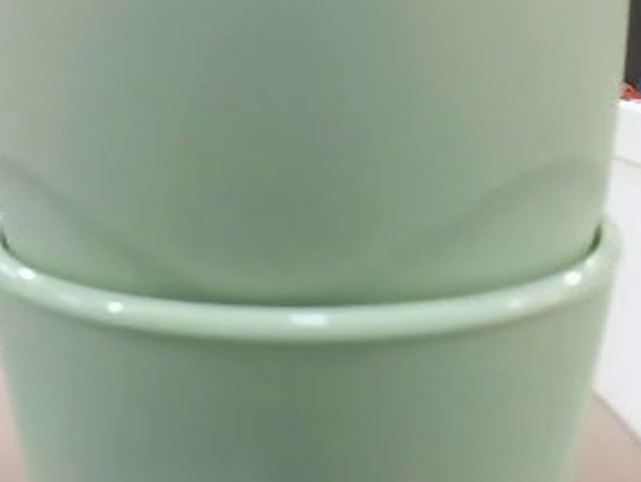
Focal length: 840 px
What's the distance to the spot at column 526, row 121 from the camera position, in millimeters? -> Around 68 millimeters.
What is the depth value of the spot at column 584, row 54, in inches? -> Around 2.8 inches.
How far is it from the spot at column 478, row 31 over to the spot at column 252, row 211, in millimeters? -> Around 23 millimeters.
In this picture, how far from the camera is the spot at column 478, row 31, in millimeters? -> Around 63 millimeters.
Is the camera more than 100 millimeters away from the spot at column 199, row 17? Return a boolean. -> False
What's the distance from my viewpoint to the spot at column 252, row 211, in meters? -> Around 0.065 meters.
